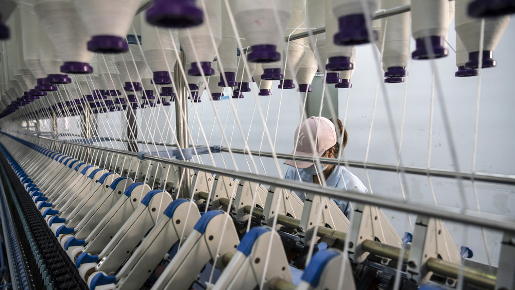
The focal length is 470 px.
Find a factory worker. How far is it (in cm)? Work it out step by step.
Pixel: (322, 150)
Edges: (306, 120), (347, 216)
Size in pixels = √((347 − 306)² + (216 − 120)²) = 104 px
True size ≈ 42.7 cm
Distance = focal length × true size / size in pixels = 470 × 42.7 / 104 = 193.0 cm
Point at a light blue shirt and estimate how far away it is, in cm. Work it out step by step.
Pixel: (332, 181)
Edges: (285, 174), (367, 192)
Size in pixels = √((367 − 285)² + (192 − 174)²) = 84 px
True size ≈ 35.4 cm
Distance = focal length × true size / size in pixels = 470 × 35.4 / 84 = 198.1 cm
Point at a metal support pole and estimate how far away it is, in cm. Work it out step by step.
Pixel: (182, 123)
Edges: (181, 50), (184, 198)
Size in pixels = √((184 − 181)² + (198 − 50)²) = 148 px
True size ≈ 61.0 cm
Distance = focal length × true size / size in pixels = 470 × 61.0 / 148 = 193.7 cm
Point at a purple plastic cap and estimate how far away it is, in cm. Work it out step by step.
Pixel: (353, 31)
Edges: (334, 34), (376, 32)
Size in pixels = √((376 − 334)² + (34 − 32)²) = 42 px
True size ≈ 8.1 cm
Distance = focal length × true size / size in pixels = 470 × 8.1 / 42 = 90.6 cm
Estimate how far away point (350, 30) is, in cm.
90.4
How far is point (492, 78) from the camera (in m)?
2.255
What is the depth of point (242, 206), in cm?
160.6
